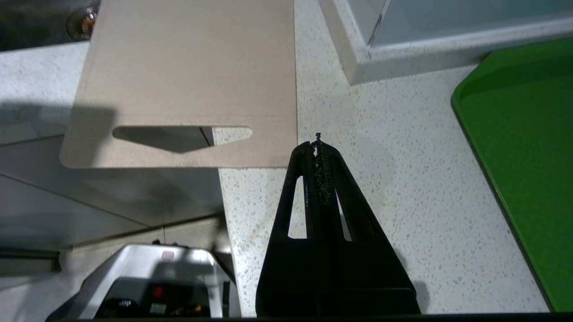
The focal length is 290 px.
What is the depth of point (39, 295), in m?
1.039
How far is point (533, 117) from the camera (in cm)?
33.5
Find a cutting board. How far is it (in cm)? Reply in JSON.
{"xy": [190, 65], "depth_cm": 34.0}
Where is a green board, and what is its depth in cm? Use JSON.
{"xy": [512, 99], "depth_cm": 34.3}
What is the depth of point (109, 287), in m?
0.822
